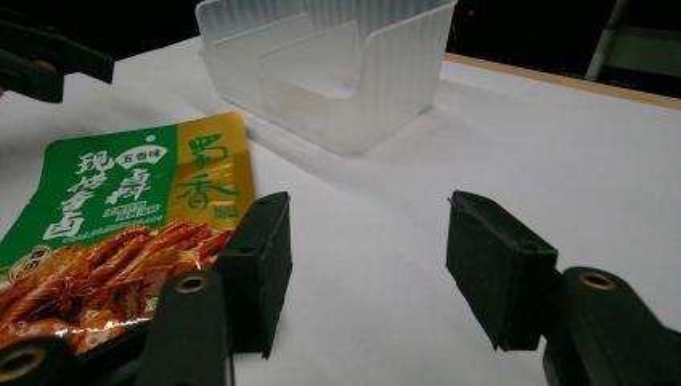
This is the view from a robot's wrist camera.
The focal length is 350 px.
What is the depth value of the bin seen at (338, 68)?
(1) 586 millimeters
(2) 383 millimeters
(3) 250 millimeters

(2) 383 millimeters

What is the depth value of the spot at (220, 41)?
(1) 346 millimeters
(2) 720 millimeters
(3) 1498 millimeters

(1) 346 millimeters

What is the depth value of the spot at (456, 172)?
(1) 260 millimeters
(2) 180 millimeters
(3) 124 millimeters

(1) 260 millimeters

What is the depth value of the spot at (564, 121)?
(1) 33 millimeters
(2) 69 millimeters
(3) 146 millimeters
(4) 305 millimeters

(4) 305 millimeters

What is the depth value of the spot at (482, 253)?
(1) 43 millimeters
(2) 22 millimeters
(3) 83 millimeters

(3) 83 millimeters

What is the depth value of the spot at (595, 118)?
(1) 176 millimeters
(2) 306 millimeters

(2) 306 millimeters

